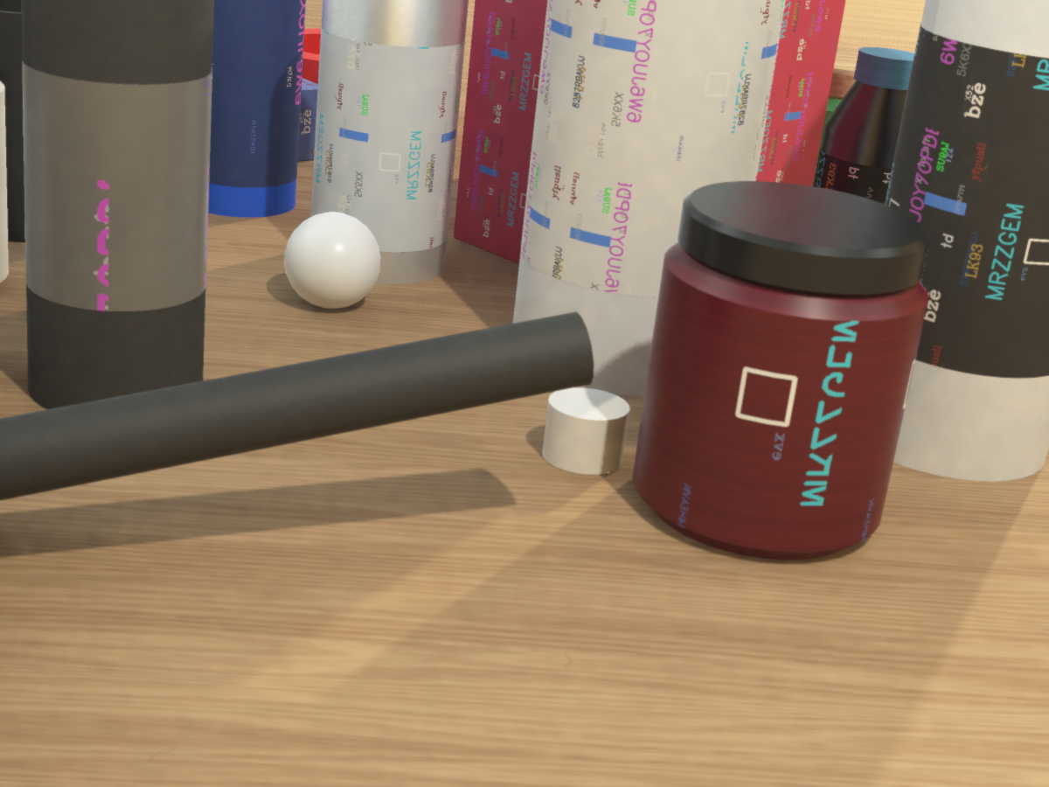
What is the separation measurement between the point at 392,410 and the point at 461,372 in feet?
0.07

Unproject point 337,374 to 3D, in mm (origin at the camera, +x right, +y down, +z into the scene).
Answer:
(-51, -5, 428)

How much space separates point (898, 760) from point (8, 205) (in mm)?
467

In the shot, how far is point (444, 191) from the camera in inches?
27.26

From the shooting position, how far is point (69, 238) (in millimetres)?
503

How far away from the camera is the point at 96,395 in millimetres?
523

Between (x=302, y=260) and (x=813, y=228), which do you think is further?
(x=302, y=260)

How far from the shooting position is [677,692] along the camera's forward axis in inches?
16.14

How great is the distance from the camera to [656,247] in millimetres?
577

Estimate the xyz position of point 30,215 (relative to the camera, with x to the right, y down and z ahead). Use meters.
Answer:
(-0.162, -0.058, 0.512)

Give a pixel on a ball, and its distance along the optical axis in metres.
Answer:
(332,260), 0.630 metres

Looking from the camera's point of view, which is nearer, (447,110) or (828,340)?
(828,340)

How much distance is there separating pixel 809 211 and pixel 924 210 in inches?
2.94

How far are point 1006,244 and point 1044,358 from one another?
4.7cm

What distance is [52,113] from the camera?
0.49m

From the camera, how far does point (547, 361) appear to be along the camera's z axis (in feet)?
1.45

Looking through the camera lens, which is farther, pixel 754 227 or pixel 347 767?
pixel 754 227

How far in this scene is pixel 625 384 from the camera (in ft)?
1.96

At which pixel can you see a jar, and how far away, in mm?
(780, 367), 456 mm
